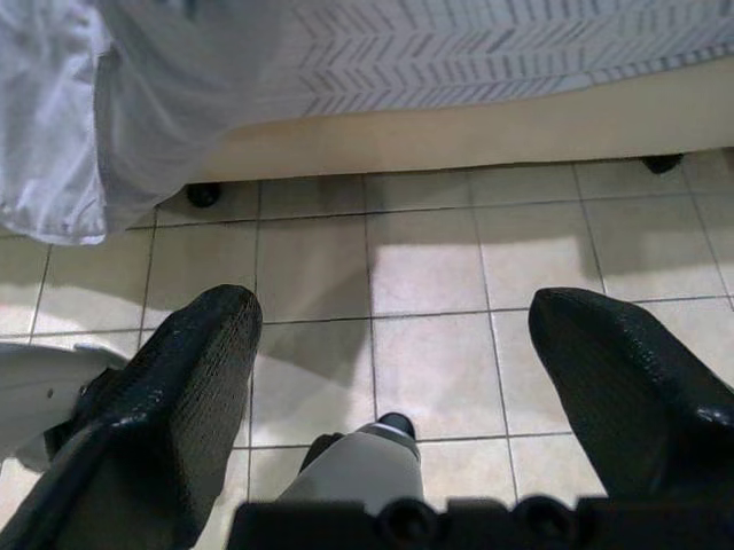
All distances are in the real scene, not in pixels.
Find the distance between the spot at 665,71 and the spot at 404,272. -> I'd say 411 millimeters.
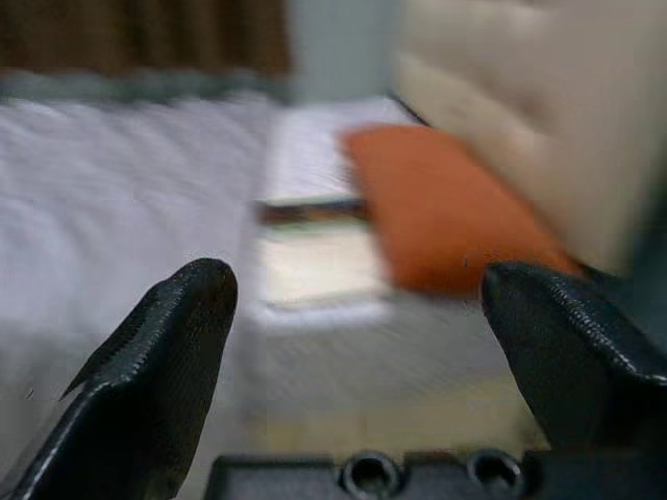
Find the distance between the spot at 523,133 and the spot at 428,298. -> I'd say 306 millimeters.
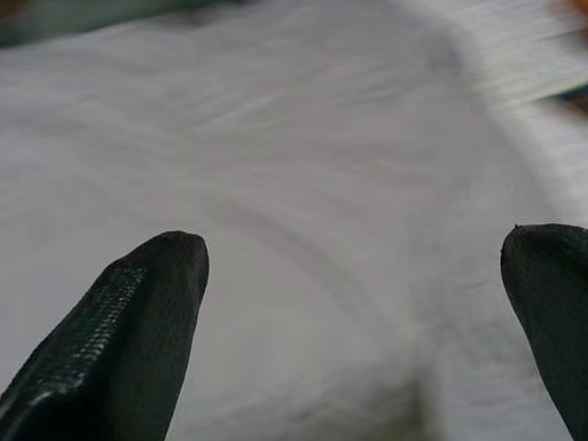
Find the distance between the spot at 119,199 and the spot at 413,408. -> I'd say 396 millimeters.
